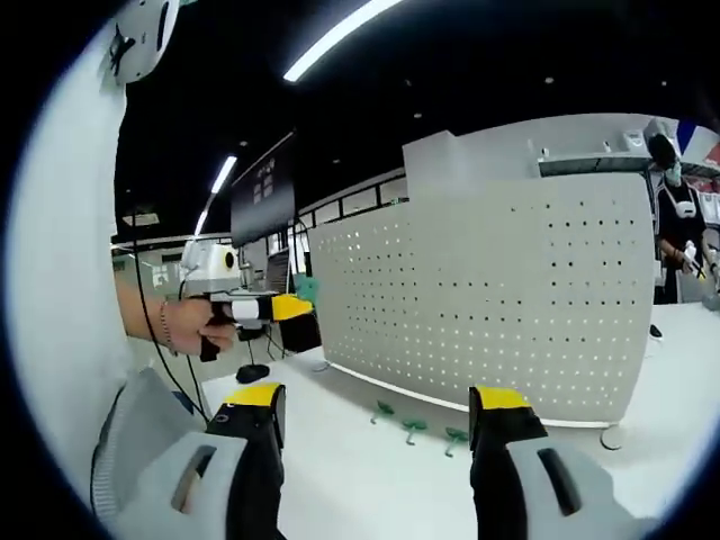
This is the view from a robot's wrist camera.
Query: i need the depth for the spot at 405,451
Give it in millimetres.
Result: 282 millimetres.
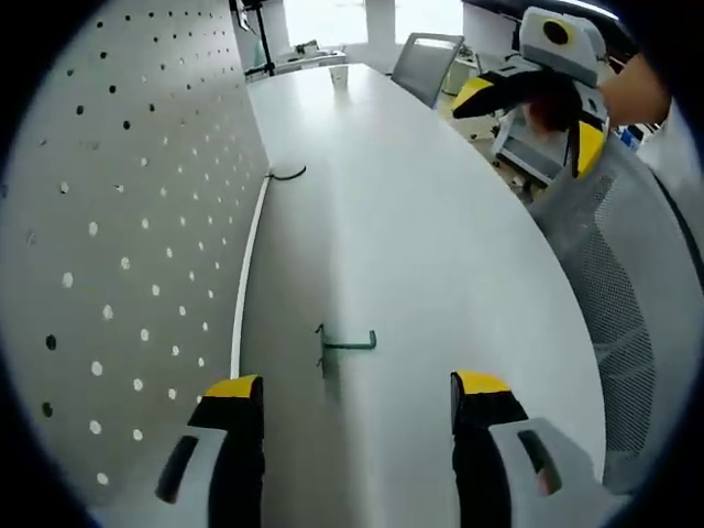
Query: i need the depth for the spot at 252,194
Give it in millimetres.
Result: 250 millimetres.
